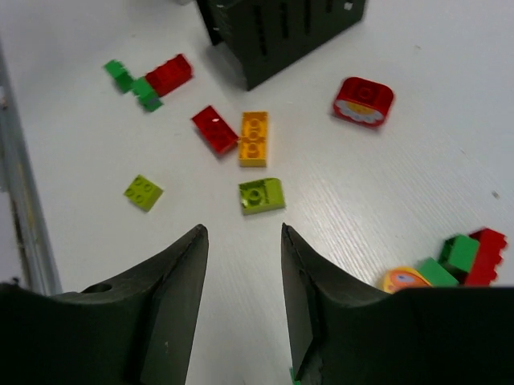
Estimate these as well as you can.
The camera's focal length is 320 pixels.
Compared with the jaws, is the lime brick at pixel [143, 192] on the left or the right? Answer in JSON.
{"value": "left"}
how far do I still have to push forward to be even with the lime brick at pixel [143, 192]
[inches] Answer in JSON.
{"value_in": 6.2}
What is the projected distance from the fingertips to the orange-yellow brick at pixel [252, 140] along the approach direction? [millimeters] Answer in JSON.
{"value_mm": 204}
